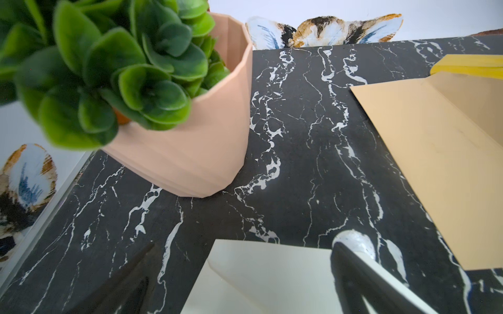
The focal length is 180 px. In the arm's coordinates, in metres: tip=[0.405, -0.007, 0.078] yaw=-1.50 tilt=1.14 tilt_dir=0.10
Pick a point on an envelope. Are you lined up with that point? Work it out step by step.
Envelope: pixel (435, 117)
Spot straight below the gripper: (252, 268)
Gap right in the image ≈ 0.228 m
Gap up in the image ≈ 0.143 m
Image right, in the arm's axes = (cos(yaw), sin(yaw)) = (cos(-1.50), sin(-1.50)) = (0.071, -0.997)
Image up, in the arm's axes = (-sin(yaw), cos(yaw)) = (0.997, 0.071)
Move = gap right × image right + gap up × image up = 0.228 × (0.071, -0.997) + 0.143 × (0.997, 0.071) = (0.159, -0.217) m
Target = tip + move = (0.405, -0.007) + (0.159, -0.217) = (0.564, -0.224) m
Distance to move = √(0.159² + (-0.217)²) = 0.269 m
Lined up (within 0.02 m)? 0.269 ≥ 0.02, so no
